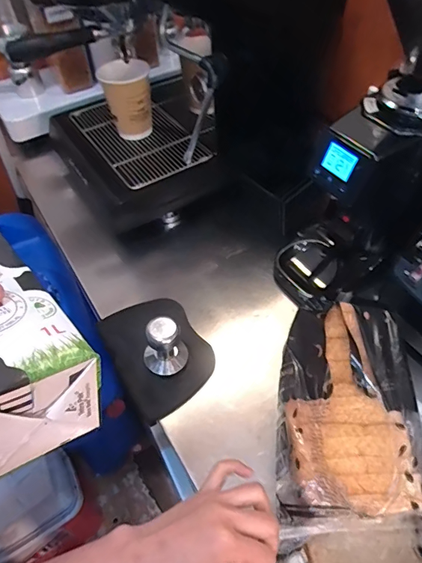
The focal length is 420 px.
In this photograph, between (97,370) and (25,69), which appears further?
(25,69)

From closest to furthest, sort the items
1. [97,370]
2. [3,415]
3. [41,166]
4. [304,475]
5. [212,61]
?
1. [3,415]
2. [97,370]
3. [304,475]
4. [212,61]
5. [41,166]

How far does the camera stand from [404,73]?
0.471 m

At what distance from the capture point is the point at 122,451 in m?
1.289

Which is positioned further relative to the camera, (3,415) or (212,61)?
(212,61)

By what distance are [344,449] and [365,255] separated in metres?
0.295

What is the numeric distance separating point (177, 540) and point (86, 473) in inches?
42.35

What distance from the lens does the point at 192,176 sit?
706 millimetres

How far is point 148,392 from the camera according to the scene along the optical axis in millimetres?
546

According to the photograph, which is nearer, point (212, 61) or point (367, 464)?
point (367, 464)

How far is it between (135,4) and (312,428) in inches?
24.32

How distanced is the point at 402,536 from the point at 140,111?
0.685 m

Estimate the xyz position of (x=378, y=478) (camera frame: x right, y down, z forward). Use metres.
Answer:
(0.147, 0.173, 0.368)

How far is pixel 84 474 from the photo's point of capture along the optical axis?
1.254 metres

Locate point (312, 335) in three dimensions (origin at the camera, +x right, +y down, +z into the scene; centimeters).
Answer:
(10.5, 5.5, 43.3)

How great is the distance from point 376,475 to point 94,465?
109.3 cm

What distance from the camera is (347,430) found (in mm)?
399

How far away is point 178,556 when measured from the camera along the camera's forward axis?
308 mm

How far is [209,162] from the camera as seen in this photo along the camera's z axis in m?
0.705

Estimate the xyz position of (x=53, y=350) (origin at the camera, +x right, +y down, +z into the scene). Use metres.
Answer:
(-0.090, 0.039, 0.239)

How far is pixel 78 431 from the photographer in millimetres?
271

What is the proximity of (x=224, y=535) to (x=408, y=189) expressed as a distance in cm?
43.3

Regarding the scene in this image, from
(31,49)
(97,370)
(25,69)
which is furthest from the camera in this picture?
(25,69)
